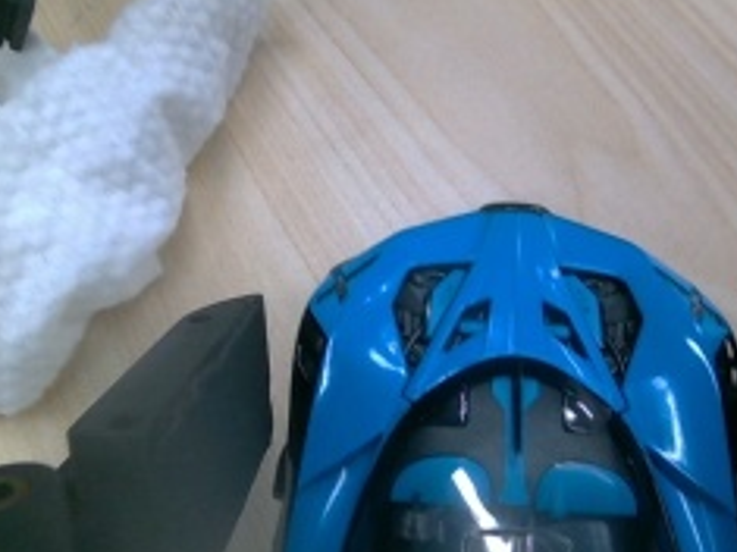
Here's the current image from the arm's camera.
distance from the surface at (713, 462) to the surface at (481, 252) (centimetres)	4.0
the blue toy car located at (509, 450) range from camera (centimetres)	7.8
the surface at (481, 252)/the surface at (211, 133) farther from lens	surface at (211, 133)
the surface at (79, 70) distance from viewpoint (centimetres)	12.5
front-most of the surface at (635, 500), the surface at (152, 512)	surface at (152, 512)
